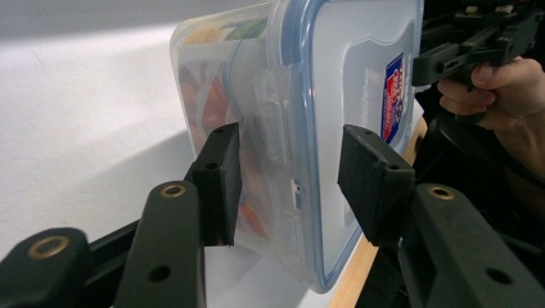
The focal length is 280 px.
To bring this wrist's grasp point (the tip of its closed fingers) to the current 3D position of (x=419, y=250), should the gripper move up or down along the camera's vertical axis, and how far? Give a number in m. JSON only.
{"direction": "down", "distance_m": 0.025}

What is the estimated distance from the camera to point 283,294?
0.16 m

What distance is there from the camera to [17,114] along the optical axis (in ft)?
0.42

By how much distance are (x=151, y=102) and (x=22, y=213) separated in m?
0.09

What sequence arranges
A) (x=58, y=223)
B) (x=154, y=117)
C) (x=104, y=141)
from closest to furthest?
1. (x=58, y=223)
2. (x=104, y=141)
3. (x=154, y=117)

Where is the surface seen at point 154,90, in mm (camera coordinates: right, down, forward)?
(-75, -41, 178)

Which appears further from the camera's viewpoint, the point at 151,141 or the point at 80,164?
the point at 151,141

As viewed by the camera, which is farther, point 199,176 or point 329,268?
point 329,268

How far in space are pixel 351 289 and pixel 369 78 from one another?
0.494 feet

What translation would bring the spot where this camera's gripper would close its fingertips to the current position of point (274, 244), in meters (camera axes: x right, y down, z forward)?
(-0.009, 0.045, 0.032)

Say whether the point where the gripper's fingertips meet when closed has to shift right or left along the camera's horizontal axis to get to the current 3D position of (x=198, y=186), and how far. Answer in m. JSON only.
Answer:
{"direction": "left", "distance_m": 0.032}

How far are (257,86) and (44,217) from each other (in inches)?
4.14

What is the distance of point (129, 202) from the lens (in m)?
0.14

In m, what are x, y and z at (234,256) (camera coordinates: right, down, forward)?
(-0.021, 0.057, 0.157)

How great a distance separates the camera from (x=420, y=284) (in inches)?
2.76

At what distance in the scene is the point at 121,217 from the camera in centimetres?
13.3

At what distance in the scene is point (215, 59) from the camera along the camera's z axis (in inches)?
4.87

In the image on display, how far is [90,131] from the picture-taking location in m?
0.14

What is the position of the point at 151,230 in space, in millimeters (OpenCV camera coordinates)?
(-27, 17, 62)

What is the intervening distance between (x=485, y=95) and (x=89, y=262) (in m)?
0.32

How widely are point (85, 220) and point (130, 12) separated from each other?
150mm

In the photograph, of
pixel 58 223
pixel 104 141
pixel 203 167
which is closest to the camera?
pixel 203 167

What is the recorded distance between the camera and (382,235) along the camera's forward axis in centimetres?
8.7

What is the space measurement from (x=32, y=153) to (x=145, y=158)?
4.8 centimetres

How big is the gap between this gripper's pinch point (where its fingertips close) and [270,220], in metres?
0.04

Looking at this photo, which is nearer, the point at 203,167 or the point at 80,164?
the point at 203,167

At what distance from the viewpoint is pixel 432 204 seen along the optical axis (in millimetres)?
71
